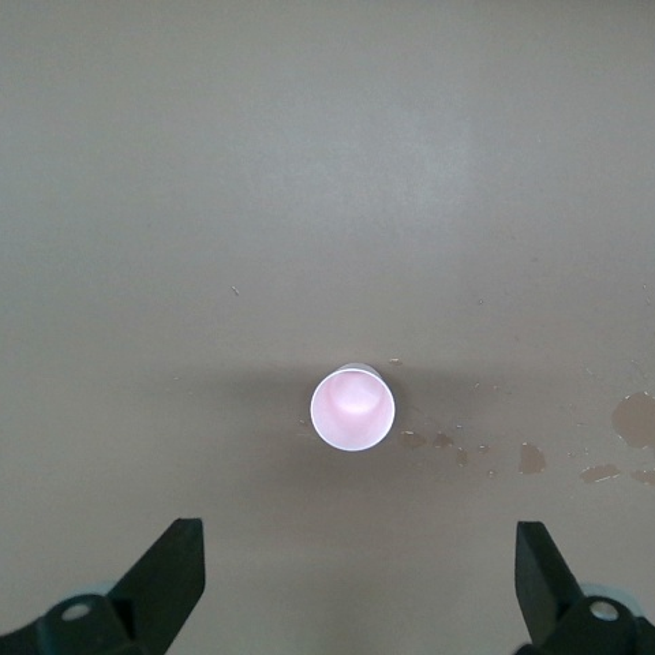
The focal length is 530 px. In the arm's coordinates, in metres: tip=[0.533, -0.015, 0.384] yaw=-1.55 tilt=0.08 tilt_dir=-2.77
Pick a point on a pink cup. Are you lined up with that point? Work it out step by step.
Pink cup: at (354, 403)
Going straight down, the gripper lands at: (375, 331)
Error right in the picture ~ -0.025 m
Error up in the picture ~ -0.075 m
Picture right, in the arm's axes = (cos(yaw), sin(yaw)) = (cos(-1.55), sin(-1.55)) = (0.021, -1.000)
Picture up, in the arm's axes = (-sin(yaw), cos(yaw)) = (1.000, 0.021)
Move = error right * picture right + error up * picture up = -0.025 * (0.021, -1.000) + (-0.075) * (1.000, 0.021) = (-0.076, 0.023) m
Target = tip + move = (0.533, -0.015) + (-0.076, 0.023) = (0.457, 0.008) m
Length of the move = sqrt((-0.076)**2 + 0.023**2) = 0.079 m
Lined up (within 0.02 m)? 0.079 >= 0.02, so no
